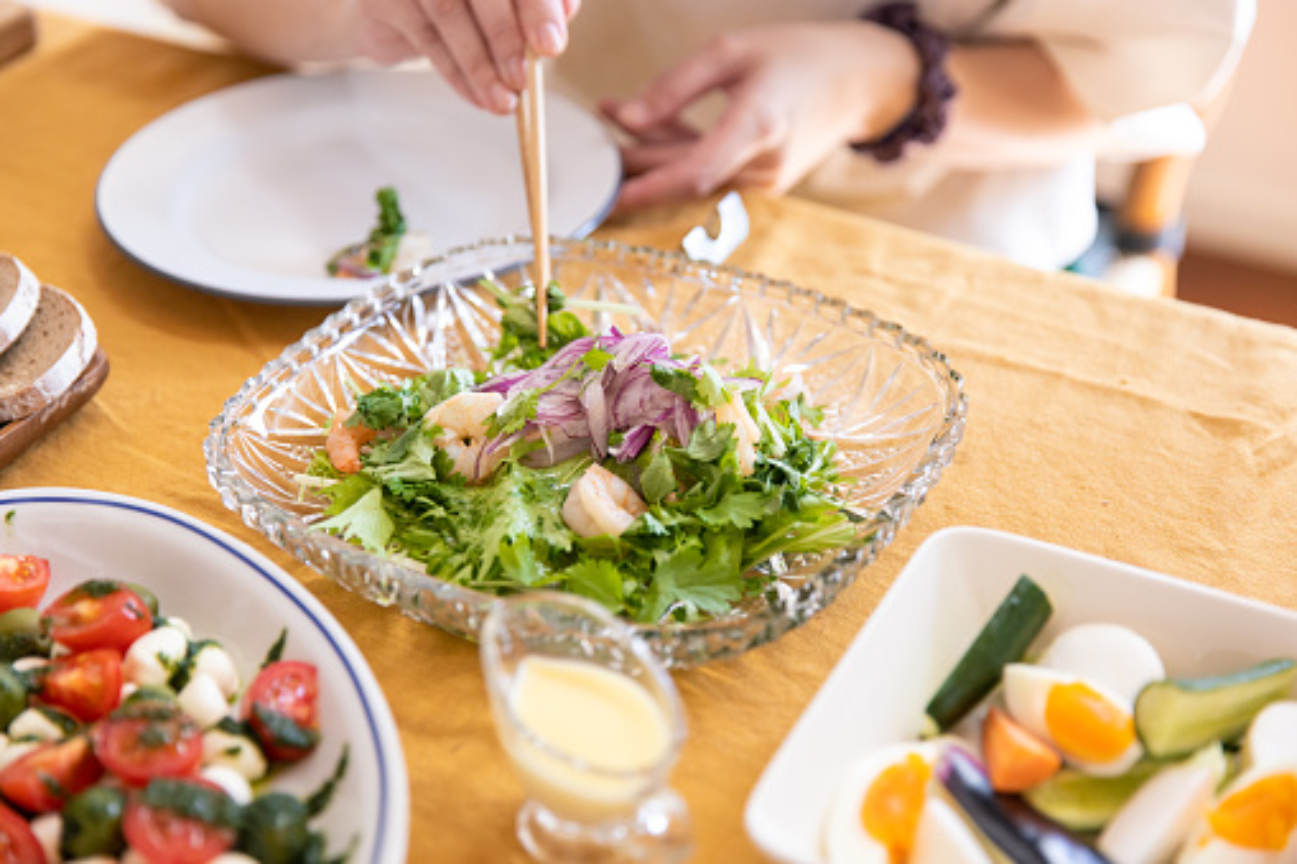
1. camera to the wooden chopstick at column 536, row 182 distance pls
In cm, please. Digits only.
70.7
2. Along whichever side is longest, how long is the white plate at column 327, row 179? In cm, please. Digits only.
23.2
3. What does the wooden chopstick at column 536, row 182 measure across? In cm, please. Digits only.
0.8
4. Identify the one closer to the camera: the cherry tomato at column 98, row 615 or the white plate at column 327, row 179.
cherry tomato
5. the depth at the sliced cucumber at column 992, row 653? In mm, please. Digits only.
567
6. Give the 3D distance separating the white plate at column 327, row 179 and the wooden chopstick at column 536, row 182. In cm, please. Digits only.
19.8
